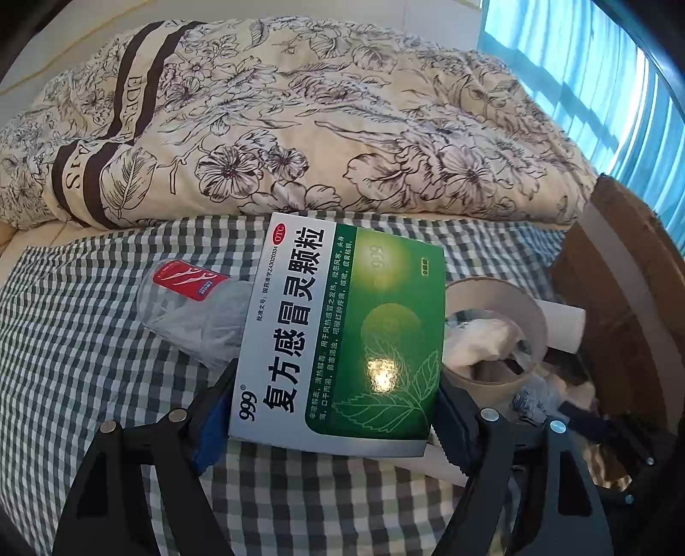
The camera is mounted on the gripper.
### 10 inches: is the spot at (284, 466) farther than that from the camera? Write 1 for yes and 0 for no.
0

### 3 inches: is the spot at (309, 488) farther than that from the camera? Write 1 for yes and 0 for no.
1

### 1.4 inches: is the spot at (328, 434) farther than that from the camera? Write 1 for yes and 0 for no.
1

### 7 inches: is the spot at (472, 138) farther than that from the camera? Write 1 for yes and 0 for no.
1

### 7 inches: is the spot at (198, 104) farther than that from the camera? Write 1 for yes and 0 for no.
1

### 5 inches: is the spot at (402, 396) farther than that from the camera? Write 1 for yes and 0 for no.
0

